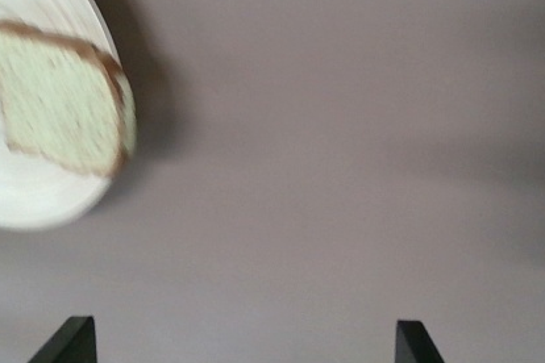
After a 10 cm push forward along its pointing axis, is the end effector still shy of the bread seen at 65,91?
Yes.
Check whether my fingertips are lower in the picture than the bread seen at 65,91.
Yes.
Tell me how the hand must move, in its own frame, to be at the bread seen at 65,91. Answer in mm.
168 mm left / 74 mm up / 269 mm forward.
